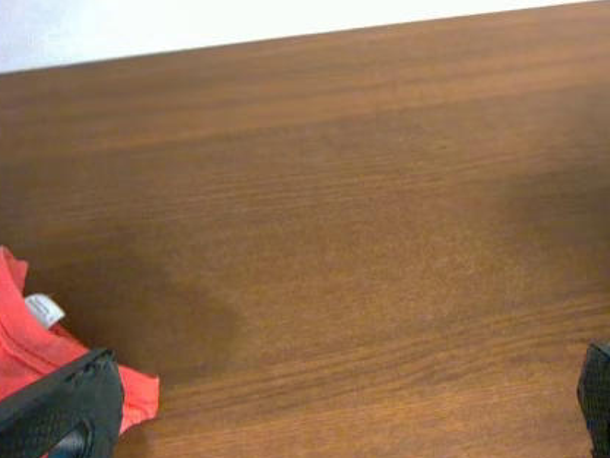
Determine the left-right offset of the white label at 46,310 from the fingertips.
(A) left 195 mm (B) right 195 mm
A
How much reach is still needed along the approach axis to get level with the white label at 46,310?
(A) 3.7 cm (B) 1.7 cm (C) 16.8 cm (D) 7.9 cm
C
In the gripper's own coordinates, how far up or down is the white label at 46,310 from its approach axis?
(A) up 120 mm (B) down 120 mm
B
